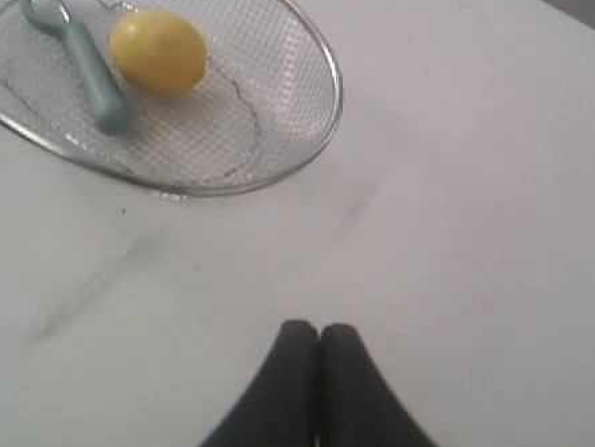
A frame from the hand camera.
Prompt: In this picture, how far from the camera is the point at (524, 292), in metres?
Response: Somewhere near 0.452 metres.

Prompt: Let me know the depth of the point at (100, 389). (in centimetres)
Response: 36.3 centimetres or so.

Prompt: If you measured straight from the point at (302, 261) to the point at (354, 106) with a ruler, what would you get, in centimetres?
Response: Straight line: 15.2 centimetres.

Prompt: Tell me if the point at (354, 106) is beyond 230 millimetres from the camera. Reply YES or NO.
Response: YES

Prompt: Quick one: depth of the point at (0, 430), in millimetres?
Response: Roughly 343 millimetres from the viewpoint.

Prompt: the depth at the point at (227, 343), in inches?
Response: It's 15.4 inches away.

